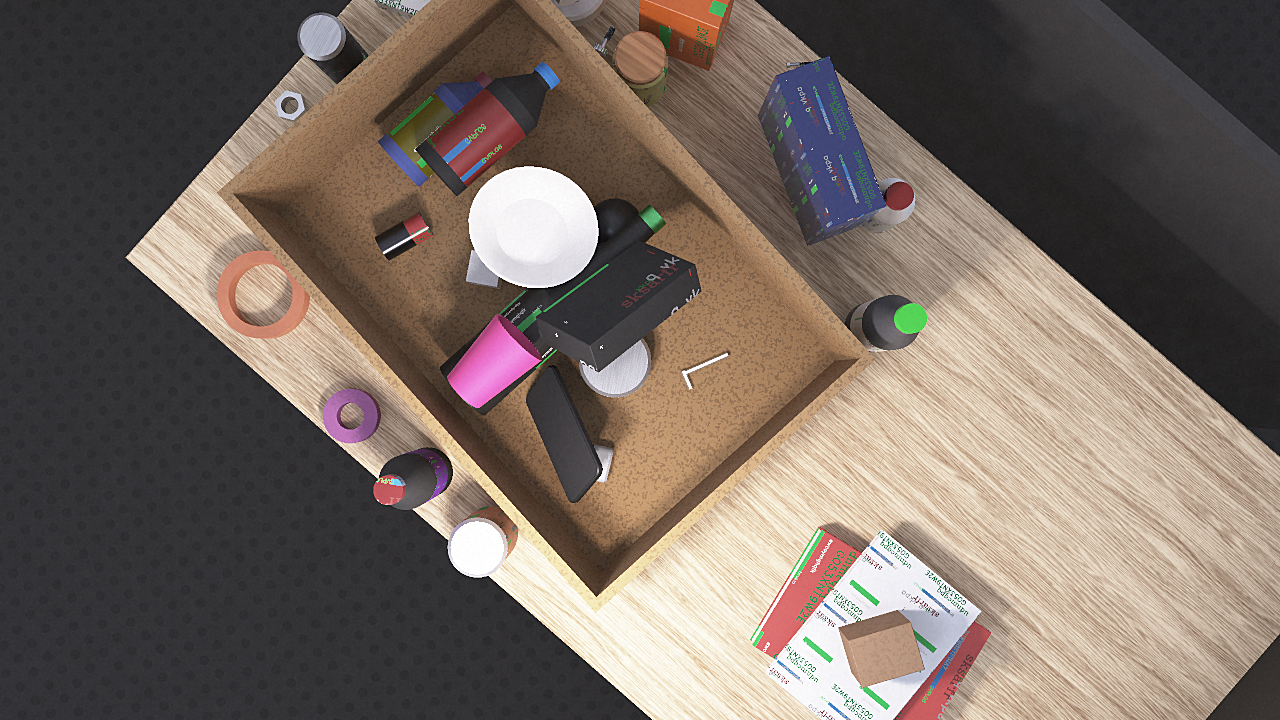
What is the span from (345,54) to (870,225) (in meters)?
0.627

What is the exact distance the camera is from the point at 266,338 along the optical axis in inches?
56.91

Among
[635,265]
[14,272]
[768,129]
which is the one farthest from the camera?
[14,272]

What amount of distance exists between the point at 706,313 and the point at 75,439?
1.282m

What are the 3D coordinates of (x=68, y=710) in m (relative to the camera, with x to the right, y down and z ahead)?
(-1.000, 0.613, 2.129)

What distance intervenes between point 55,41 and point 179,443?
0.742m

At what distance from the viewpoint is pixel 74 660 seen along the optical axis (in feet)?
6.988

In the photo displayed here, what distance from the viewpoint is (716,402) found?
1455 mm

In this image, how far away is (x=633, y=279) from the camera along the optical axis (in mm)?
1316

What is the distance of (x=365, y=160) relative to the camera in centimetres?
145.9

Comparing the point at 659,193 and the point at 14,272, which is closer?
the point at 659,193

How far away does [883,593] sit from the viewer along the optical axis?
141.1 centimetres

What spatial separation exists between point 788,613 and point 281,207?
767 millimetres

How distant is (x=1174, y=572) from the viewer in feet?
4.775

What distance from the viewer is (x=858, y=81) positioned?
6.419 feet

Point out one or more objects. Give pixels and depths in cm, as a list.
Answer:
- box (619,305): 128.6 cm

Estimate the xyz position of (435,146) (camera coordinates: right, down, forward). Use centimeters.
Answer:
(-22.5, -23.5, 134.1)

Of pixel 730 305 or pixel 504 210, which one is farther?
pixel 730 305
